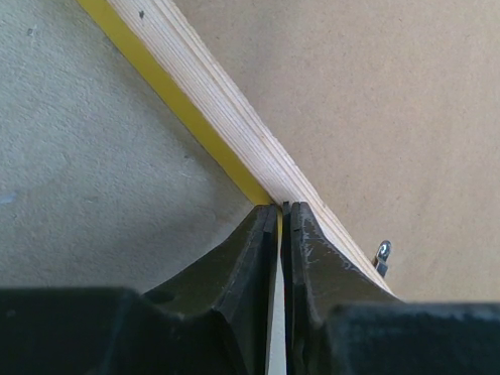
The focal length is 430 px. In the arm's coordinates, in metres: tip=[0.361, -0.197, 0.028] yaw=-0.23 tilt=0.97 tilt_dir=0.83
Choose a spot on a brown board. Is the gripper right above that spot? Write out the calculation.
Brown board: at (397, 15)
Going straight down, the gripper lands at: (267, 209)
Offset right in the image ≈ 0.068 m
Offset up in the image ≈ 0.080 m
Image right, in the arm's axes = (cos(yaw), sin(yaw)) = (cos(-0.23), sin(-0.23)) = (0.974, -0.228)
Image up, in the arm's axes = (-sin(yaw), cos(yaw)) = (0.228, 0.974)
Move = offset right * image right + offset up * image up = 0.068 * (0.974, -0.228) + 0.080 * (0.228, 0.974) = (0.084, 0.062) m
Target = tip + move = (0.361, -0.197) + (0.084, 0.062) = (0.445, -0.135) m
Distance to move = sqrt(0.084^2 + 0.062^2) = 0.104 m
Lined up (within 0.02 m)? 0.104 >= 0.02, so no
